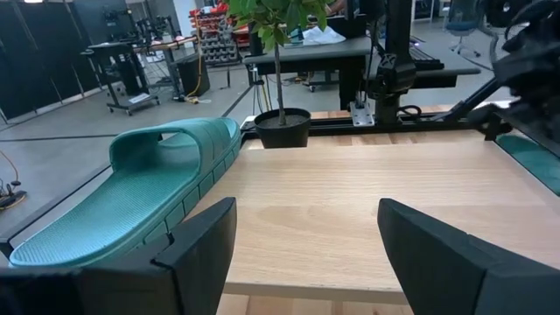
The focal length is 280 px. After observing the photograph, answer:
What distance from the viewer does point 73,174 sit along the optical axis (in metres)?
2.48

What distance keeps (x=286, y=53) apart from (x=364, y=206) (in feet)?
3.02

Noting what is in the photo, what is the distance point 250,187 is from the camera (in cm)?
27.2

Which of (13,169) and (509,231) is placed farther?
(13,169)

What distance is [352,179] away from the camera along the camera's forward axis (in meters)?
0.26

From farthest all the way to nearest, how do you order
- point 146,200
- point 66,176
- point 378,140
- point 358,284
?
point 66,176
point 378,140
point 146,200
point 358,284

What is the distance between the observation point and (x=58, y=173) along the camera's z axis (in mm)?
2526

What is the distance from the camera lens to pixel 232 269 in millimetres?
188

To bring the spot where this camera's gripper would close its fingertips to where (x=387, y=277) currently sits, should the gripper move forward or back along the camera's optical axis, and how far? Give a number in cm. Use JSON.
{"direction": "forward", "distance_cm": 5.8}

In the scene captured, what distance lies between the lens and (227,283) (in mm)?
180

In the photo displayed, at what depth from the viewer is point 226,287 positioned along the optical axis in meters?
0.18

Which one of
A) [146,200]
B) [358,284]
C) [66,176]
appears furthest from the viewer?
[66,176]

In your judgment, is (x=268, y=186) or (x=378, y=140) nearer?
(x=268, y=186)

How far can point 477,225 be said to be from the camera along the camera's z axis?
0.20m

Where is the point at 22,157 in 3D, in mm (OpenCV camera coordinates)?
(-2737, -32, 2947)

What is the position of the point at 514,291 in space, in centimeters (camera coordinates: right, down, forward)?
(4.3, 2.4, 5.1)

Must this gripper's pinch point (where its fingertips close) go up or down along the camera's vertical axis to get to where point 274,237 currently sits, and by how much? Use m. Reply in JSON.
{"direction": "down", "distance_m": 0.038}

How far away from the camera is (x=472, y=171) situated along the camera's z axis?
25.4 cm

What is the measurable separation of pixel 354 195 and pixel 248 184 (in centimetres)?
10.2

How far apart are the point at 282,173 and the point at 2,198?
9.576ft

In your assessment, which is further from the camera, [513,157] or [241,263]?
[513,157]

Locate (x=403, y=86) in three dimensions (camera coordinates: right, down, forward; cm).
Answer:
(26.8, -16.3, 62.4)

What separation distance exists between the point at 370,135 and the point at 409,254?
62.5 cm

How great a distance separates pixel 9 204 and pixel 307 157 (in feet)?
9.29

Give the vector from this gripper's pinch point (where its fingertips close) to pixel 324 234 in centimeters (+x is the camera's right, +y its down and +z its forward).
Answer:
(2.0, 3.5, 9.6)

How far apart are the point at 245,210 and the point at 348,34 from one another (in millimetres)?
1211

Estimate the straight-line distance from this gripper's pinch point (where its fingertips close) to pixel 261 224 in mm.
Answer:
121
